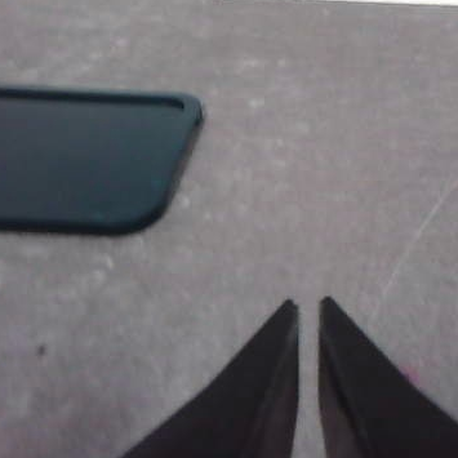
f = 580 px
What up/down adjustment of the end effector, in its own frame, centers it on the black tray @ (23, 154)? It's 0.049 m down.
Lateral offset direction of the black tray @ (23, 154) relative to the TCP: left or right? From what I can see, left.
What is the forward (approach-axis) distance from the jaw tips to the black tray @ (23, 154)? It's 0.253 m.
